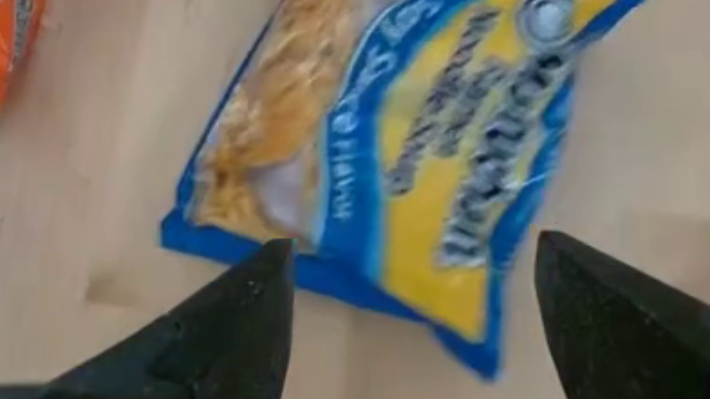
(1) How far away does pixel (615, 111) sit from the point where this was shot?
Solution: 21.9 cm
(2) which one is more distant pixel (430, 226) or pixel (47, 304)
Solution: Pixel (47, 304)
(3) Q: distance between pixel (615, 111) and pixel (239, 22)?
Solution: 14.6 cm
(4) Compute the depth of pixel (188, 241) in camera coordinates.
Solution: 19.9 cm
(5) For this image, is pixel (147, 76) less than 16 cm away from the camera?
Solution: No
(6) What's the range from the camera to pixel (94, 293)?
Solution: 20.6 cm
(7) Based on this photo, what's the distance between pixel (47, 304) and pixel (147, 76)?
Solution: 8.8 cm
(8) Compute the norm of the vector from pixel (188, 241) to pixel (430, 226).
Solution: 8.3 cm
